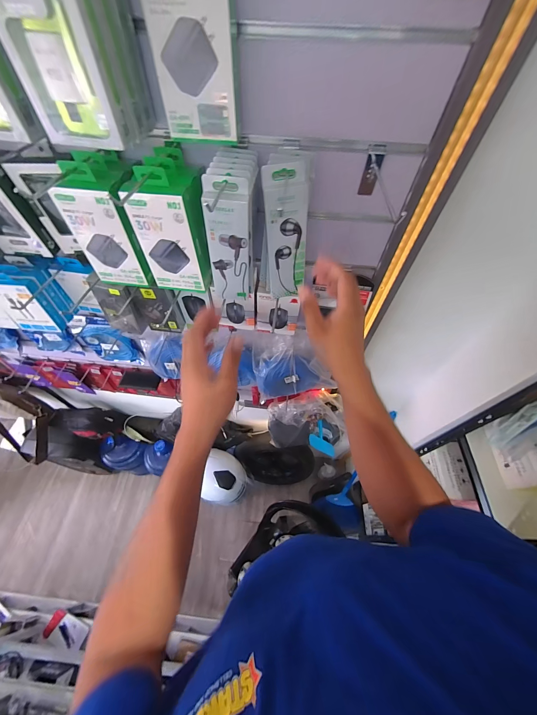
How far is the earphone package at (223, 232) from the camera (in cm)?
41.3
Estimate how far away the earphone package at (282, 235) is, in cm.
42.3
